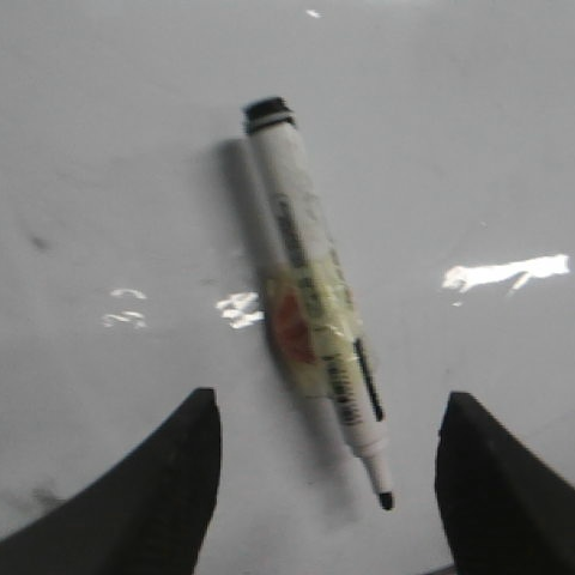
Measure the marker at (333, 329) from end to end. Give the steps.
Actual size ≈ 14.5 cm
Opposite edges: (263, 100), (389, 508)
Apparent size = √((389 − 263)² + (508 − 100)²) = 427 px
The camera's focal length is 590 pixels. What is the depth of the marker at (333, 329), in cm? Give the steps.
Distance = focal length × actual size ÷ apparent size = 590 × 14.5 ÷ 427 = 20.0 cm
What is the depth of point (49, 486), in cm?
17.3
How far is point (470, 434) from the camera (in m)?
0.096
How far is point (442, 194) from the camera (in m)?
0.229
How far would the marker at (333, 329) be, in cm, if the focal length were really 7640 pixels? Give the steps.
Distance = focal length × actual size ÷ apparent size = 7640 × 14.5 ÷ 427 = 259.4 cm
